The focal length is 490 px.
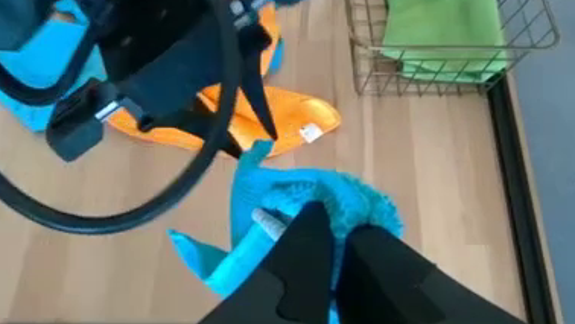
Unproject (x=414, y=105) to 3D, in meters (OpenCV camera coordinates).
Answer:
(0.157, -0.070, 0.617)

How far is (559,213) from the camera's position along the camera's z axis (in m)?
1.464

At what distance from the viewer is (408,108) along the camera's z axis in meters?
0.614

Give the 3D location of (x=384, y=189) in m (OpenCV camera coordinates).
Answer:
(0.109, 0.031, 0.567)

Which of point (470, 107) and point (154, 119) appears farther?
point (470, 107)

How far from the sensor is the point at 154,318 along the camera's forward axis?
0.495 metres

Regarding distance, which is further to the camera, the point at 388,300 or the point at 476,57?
the point at 476,57

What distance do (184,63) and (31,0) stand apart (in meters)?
0.076

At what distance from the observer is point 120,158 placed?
56.9cm

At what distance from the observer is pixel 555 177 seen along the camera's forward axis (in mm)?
1516

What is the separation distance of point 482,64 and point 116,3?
477 millimetres

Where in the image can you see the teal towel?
[358, 201]

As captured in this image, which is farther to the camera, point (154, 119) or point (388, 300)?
point (154, 119)

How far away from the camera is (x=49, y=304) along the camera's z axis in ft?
1.624

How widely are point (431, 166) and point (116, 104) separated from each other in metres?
0.408

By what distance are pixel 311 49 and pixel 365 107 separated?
10.9 centimetres

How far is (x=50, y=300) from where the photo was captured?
1.632 feet

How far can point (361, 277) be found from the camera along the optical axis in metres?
0.074
